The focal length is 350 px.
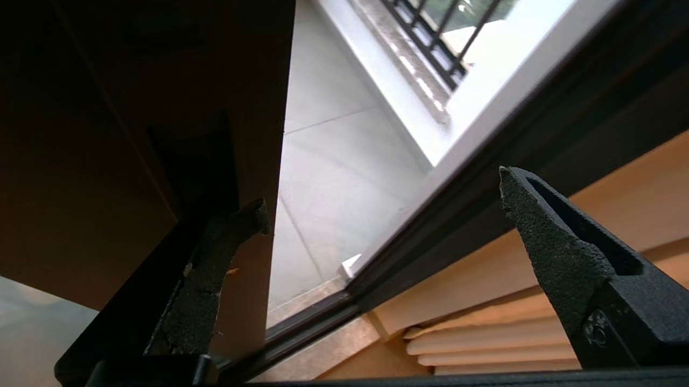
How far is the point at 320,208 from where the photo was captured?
52.89 inches

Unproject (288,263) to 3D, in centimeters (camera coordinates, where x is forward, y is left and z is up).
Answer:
(122.1, 20.0, -23.7)

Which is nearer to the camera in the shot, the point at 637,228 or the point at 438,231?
the point at 637,228

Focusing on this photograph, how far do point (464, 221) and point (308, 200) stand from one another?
2.809ft

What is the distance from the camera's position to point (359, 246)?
1313mm

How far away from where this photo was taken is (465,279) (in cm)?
65.6

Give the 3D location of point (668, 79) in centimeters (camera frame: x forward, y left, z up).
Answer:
(28.4, -27.0, 9.8)

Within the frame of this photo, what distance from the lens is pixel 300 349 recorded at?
3.556ft

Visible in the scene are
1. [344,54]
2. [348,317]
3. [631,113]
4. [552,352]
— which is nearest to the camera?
[631,113]

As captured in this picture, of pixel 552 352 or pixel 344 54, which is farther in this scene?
pixel 344 54

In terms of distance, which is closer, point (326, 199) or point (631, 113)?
point (631, 113)

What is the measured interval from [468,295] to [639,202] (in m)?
0.365

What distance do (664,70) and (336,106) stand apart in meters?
1.373

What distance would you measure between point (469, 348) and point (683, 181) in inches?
24.08

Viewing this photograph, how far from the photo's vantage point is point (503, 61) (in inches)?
39.35

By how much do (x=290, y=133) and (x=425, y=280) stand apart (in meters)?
0.913

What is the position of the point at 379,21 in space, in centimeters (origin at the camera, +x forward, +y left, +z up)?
(143.4, -14.4, 73.2)

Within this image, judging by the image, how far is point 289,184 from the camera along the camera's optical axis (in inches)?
53.28

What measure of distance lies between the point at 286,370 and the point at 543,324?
2.457 feet

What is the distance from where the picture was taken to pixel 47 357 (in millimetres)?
940

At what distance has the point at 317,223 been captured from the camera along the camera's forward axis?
1.314 metres

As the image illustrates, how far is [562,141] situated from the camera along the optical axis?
371mm

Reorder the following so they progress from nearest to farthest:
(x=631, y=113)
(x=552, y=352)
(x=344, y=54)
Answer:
(x=631, y=113) < (x=552, y=352) < (x=344, y=54)
